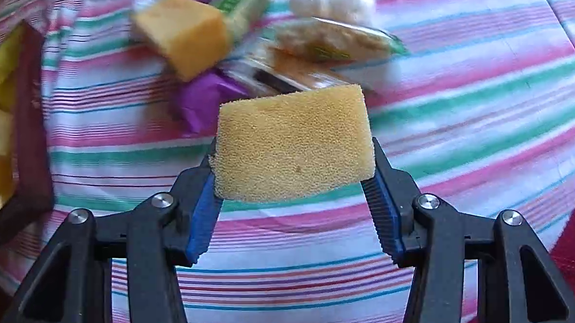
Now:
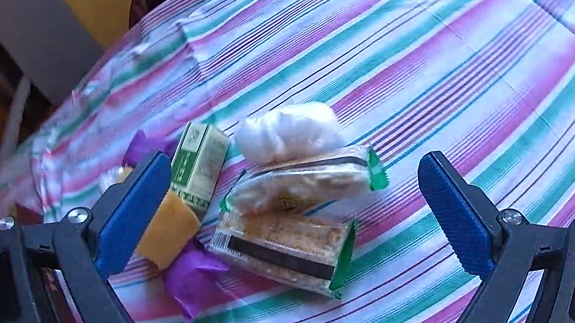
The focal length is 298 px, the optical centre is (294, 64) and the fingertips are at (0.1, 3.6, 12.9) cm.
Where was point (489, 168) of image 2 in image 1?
[476, 91]
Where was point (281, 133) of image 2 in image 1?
out of view
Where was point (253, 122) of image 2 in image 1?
out of view
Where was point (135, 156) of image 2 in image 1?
out of view
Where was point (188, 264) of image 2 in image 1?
[207, 82]
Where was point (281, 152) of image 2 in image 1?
[325, 11]
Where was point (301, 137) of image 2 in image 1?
[343, 7]
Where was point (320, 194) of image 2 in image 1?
[352, 49]
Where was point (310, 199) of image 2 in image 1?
[342, 52]
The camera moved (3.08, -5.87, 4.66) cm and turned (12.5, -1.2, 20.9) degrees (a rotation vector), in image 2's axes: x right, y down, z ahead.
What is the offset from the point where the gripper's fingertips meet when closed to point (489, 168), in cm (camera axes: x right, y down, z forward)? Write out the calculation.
Same point in image 1: (476, 91)
Lens distortion: too large to triangulate
Estimated depth ≈ 15.9 cm
Right of the camera ≈ 13.1 cm
Down from the camera ≈ 6.9 cm
From the fingertips = (right, down, depth) - fingertips = (13.1, 6.9, 15.9) - (0.1, 3.6, 12.9) = (13.0, 3.3, 3.0) cm
If I closed now, would that point be between the fingertips? no
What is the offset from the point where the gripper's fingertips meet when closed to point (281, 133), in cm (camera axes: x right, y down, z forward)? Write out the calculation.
Same point in image 1: out of view, so can't triangulate
Estimated depth ≈ 20.5 cm
Right of the camera = (x - centre x) × depth / focal length = (281 - 294) × 20.5 / 298 = -0.9 cm
Down from the camera = (y - centre y) × depth / focal length = (133 - 64) × 20.5 / 298 = 4.7 cm
From the fingertips = (right, down, depth) - fingertips = (-0.9, 4.7, 20.5) - (0.1, 3.6, 12.9) = (-1.0, 1.1, 7.6) cm
If I closed now, would that point be between the fingertips? no
